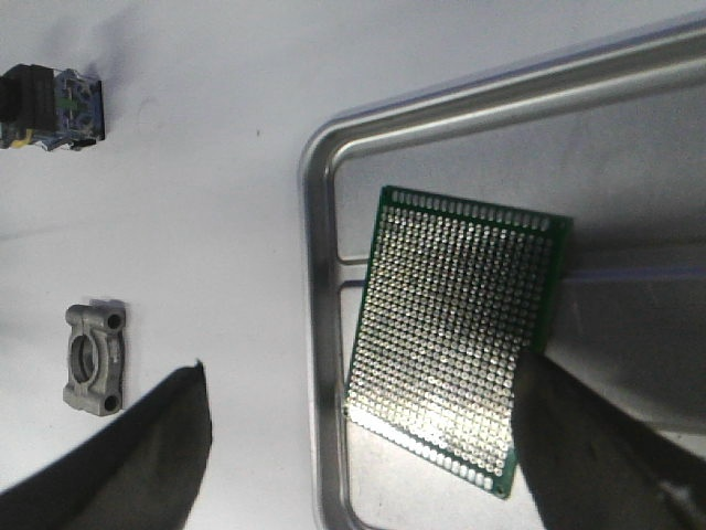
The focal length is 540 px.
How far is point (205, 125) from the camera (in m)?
0.239
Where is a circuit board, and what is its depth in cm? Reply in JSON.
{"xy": [464, 273], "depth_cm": 15.9}
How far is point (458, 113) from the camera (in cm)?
16.3
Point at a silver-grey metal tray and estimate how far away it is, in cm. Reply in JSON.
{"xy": [591, 137], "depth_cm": 14.2}
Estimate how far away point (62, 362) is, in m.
0.314
